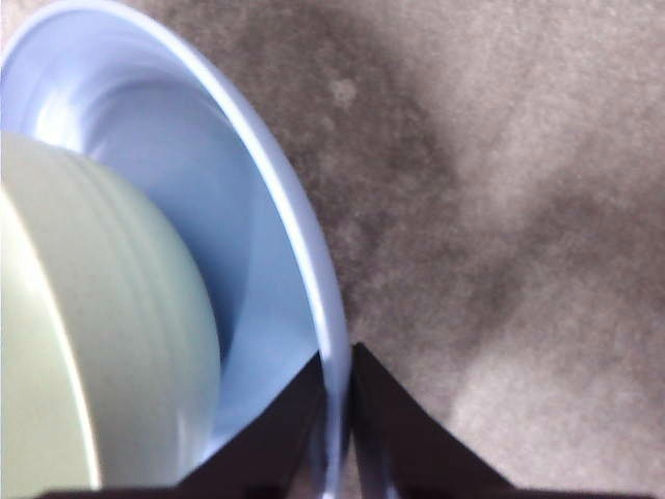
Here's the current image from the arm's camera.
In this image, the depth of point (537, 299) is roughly 11.9 cm.
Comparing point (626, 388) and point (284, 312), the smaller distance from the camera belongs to point (626, 388).
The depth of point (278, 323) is 14.3 cm.
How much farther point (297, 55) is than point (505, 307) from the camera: 2.1 cm.
